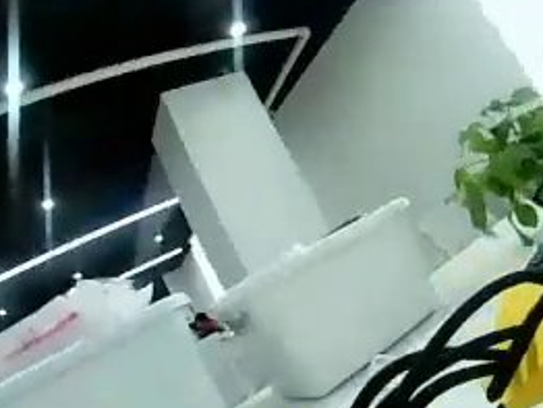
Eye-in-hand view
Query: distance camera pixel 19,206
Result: 12.8 feet
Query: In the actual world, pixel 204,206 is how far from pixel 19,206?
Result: 7.2 feet
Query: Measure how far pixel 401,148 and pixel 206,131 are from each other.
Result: 5.0 feet
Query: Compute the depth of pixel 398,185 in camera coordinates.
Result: 11.5 feet
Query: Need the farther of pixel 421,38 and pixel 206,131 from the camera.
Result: pixel 206,131
